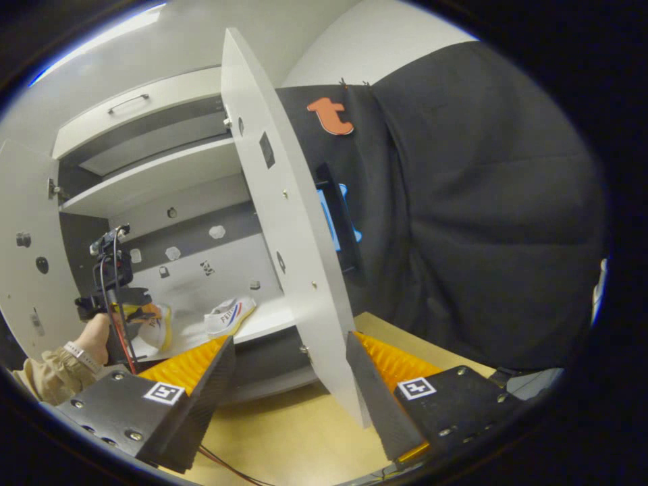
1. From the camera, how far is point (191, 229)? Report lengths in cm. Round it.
59cm.
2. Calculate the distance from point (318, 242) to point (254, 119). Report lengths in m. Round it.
0.17m.
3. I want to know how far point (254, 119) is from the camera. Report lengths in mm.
190mm.
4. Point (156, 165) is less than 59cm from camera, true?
Yes.
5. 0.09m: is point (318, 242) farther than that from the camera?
Yes.
